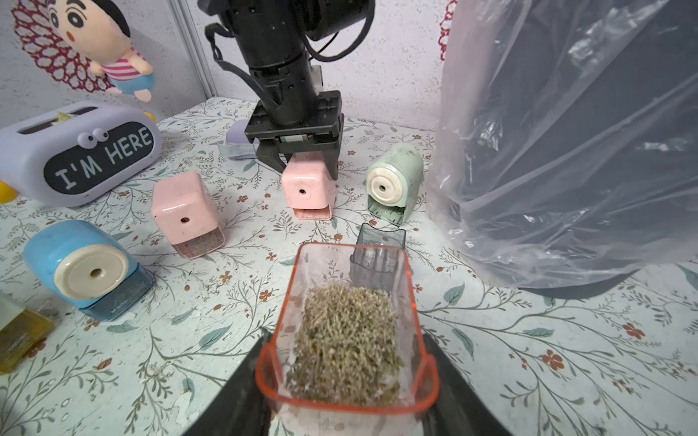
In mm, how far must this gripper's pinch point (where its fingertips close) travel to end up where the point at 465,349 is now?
184

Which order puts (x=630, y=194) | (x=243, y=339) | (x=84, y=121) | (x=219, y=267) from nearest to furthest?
(x=630, y=194) → (x=243, y=339) → (x=219, y=267) → (x=84, y=121)

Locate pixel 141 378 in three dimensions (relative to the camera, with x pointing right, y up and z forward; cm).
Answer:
(-18.2, -13.7, 21.8)

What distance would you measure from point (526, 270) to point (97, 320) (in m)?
0.420

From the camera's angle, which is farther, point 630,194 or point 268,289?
point 268,289

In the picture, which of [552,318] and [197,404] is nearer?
[197,404]

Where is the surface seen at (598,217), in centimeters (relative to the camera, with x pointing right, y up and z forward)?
(17.1, -0.2, 16.5)

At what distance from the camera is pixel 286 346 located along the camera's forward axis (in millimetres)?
99

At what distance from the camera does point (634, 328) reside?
9.19 inches

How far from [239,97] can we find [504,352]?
2.761 feet

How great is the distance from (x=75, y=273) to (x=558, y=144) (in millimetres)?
395

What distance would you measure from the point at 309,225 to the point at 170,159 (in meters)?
0.344

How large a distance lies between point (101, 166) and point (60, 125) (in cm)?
6.6

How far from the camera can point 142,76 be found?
1.722 feet

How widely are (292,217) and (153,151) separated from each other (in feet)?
1.067

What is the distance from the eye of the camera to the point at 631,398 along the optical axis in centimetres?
19.7

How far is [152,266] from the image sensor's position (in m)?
0.303

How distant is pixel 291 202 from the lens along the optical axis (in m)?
0.318

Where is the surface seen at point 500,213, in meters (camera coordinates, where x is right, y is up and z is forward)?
(0.138, 0.001, 0.218)

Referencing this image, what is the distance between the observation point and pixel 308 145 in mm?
269

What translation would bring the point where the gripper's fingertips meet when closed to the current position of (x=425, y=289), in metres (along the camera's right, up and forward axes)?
(0.088, -0.027, 0.175)

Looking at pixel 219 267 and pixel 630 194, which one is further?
pixel 219 267

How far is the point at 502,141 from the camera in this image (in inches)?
7.82

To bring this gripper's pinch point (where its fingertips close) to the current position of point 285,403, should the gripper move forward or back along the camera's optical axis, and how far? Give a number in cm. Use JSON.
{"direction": "back", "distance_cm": 2.0}

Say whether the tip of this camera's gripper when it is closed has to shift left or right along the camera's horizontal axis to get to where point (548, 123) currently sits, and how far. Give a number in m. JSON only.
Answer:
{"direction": "right", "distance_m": 0.137}

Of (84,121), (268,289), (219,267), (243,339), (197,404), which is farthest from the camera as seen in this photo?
(84,121)

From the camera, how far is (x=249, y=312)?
0.847 ft
